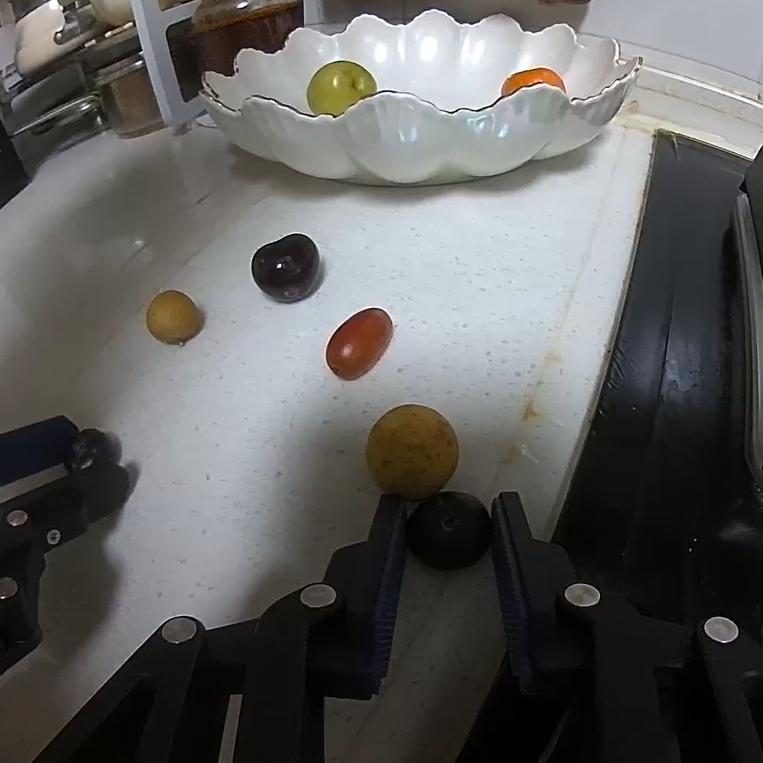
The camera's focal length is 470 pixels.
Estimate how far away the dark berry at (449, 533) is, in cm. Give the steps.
Physical size ≈ 2.1 cm
Endpoints: (449, 491), (449, 569)
Size in the image = 569 - 491 = 78 px
Depth = focal length · physical size / size in the image = 470 · 2.1 / 78 = 12.7 cm
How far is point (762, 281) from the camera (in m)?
0.152
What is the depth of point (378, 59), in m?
0.331
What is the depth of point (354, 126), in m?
0.174
